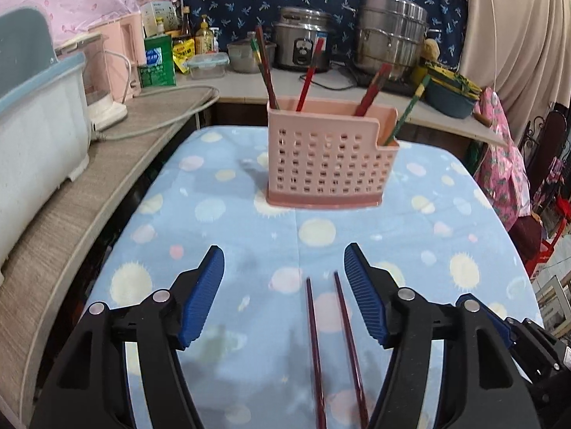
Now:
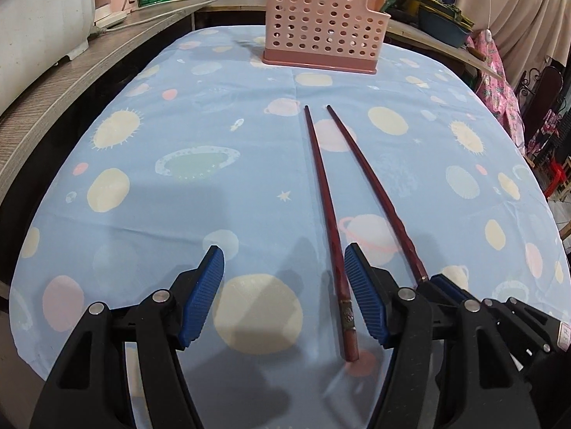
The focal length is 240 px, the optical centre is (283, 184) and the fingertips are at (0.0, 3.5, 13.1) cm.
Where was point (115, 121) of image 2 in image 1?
[128, 277]
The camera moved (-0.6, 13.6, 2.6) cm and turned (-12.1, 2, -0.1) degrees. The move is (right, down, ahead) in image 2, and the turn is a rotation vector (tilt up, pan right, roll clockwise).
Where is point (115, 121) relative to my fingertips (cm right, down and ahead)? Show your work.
Same point in image 1: (128, 277)
Lens distortion: too large to triangulate
Depth by eye: about 22.6 cm
Right of the camera: about -19.9 cm
Down from the camera: about -7.5 cm
From the fingertips = (right, down, depth) - fingertips = (-19.9, -7.5, 22.6) - (0.0, 3.5, 13.1) = (-19.9, -11.0, 9.5) cm
Would the fingertips close on that exact spot? no
